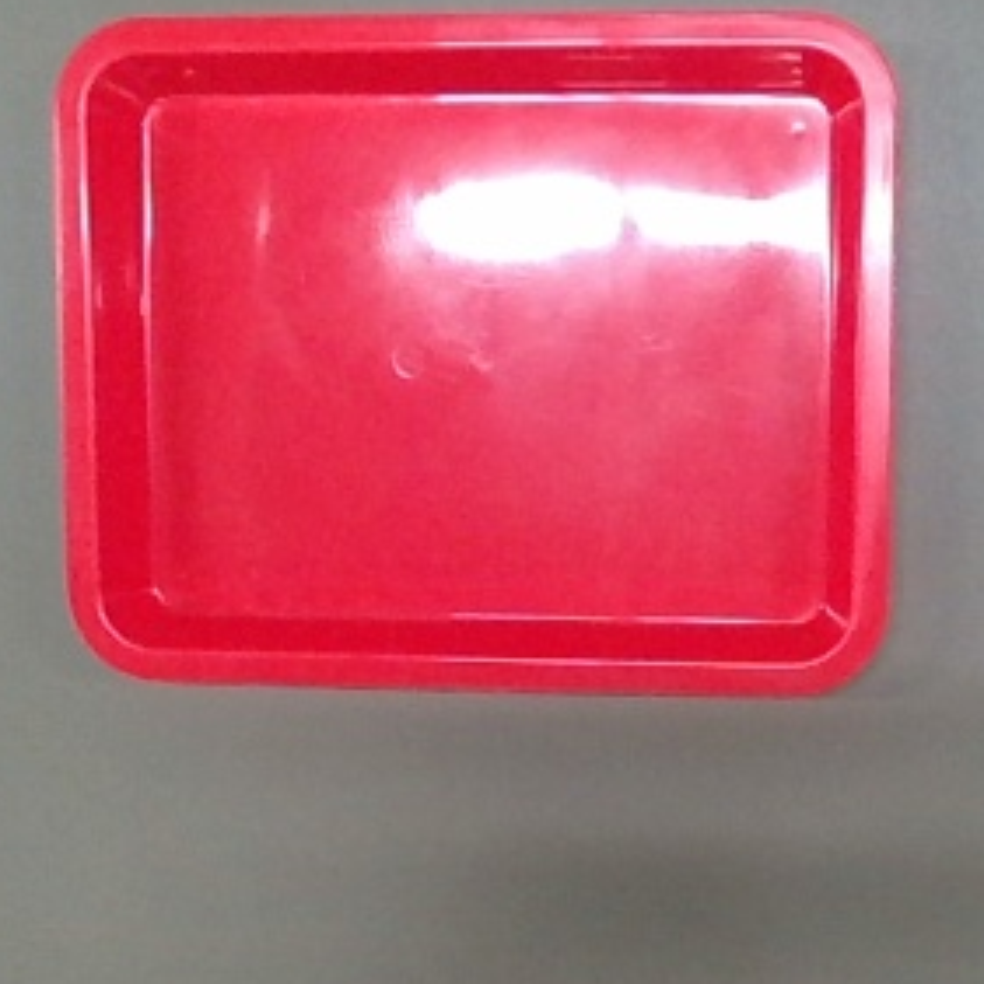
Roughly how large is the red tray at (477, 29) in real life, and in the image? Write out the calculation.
Real size: about 32.9 cm
Edges: (61, 355), (894, 355)
Apparent size = 894 - 61 = 833 px
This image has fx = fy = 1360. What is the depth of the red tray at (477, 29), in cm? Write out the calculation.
Distance = focal length * real size / apparent size = 1360 * 32.9 / 833 = 53.7 cm
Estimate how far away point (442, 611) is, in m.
0.570
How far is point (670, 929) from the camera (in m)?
0.578
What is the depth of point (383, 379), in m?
0.562
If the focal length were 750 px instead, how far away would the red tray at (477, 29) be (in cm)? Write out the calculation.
Distance = focal length * real size / apparent size = 750 * 32.9 / 833 = 29.6 cm
